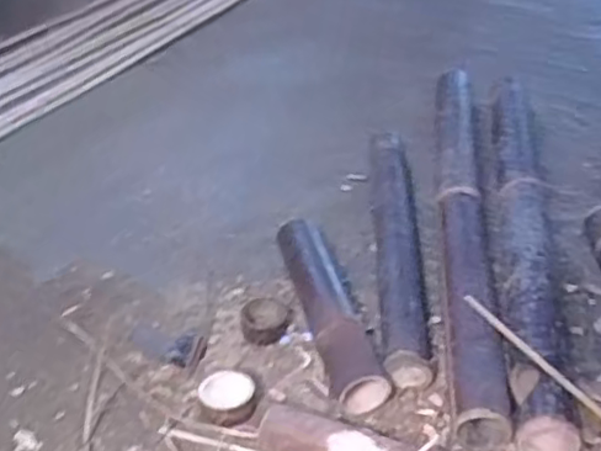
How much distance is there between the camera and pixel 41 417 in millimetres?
805

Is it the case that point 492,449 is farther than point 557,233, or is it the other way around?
point 557,233

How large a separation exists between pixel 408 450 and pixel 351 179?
52.8 centimetres

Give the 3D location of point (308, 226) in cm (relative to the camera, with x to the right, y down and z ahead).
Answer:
(1.1, 0.1, 98.6)

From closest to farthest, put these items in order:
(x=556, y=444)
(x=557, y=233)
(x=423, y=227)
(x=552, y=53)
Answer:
(x=556, y=444) → (x=557, y=233) → (x=423, y=227) → (x=552, y=53)

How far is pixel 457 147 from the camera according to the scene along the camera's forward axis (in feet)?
3.56

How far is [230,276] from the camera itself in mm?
982

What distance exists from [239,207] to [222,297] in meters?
0.20

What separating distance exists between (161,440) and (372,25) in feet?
3.31

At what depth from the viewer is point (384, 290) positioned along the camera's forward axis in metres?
0.92

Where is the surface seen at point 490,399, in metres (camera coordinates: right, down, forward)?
(0.191, 0.175, 0.733)

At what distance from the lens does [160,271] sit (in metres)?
1.00

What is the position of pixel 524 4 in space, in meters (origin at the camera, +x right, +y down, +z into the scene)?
(0.489, -0.483, 1.600)

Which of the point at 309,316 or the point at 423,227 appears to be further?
the point at 423,227

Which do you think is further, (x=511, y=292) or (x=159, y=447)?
(x=511, y=292)

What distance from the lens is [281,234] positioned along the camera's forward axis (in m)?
1.00

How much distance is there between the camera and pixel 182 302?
955 millimetres

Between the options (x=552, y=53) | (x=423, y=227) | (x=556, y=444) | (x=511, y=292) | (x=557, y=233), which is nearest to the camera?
(x=556, y=444)

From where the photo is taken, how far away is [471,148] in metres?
1.09

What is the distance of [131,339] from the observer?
2.943 feet

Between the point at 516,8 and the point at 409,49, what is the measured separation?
0.850ft

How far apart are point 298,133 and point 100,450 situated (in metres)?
0.65

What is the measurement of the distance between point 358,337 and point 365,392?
0.232ft
